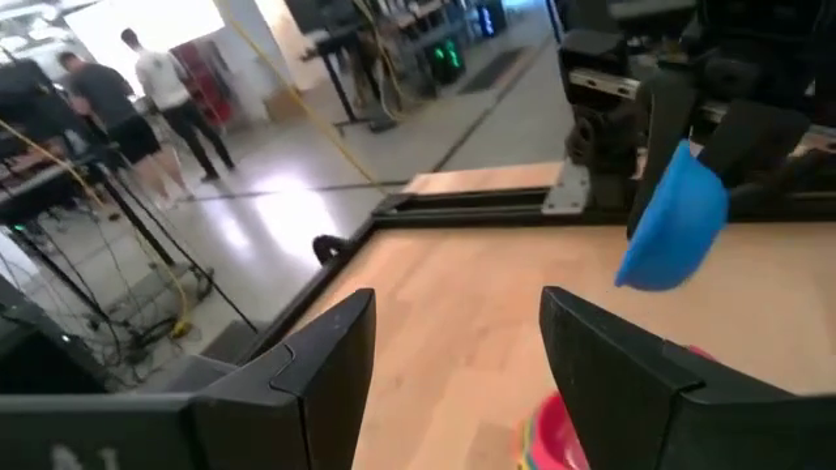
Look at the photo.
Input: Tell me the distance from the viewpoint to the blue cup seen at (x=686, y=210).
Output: 14.2cm
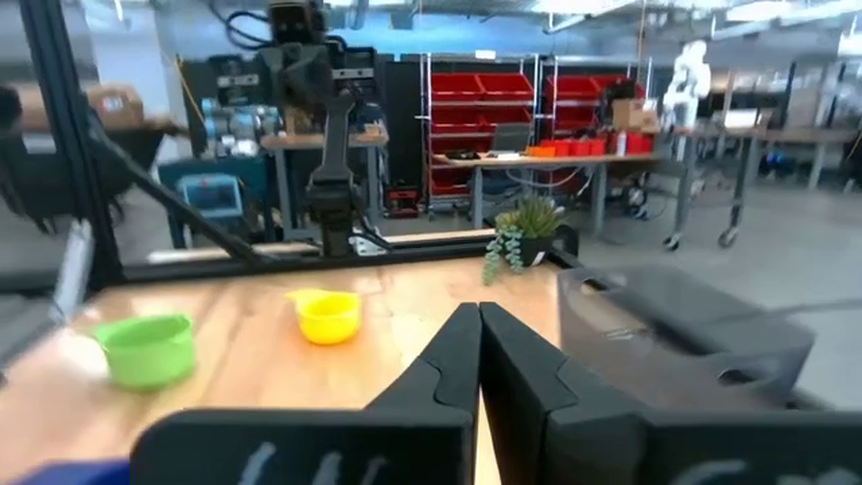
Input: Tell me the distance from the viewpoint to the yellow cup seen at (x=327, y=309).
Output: 51.4cm
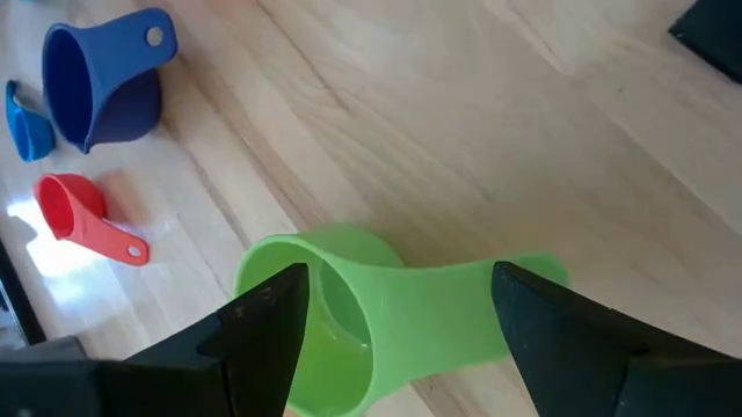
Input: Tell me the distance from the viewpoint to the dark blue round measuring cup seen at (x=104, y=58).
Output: 21.4cm
